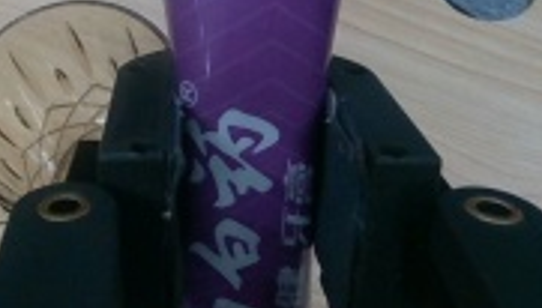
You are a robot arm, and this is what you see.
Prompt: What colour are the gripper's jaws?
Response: The gripper's jaws are black.

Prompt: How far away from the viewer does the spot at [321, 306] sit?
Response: Around 28.6 cm.

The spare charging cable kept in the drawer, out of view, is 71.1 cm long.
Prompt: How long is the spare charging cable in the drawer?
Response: 71.1 cm

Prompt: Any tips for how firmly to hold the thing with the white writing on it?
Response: Gently, without squeezing hard.

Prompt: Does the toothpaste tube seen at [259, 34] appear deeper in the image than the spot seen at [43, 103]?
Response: Nope.

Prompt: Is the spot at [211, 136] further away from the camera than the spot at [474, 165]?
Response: Nope.

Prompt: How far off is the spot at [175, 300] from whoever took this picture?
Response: Around 8.3 cm.

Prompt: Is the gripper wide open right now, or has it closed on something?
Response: Closed on an object.

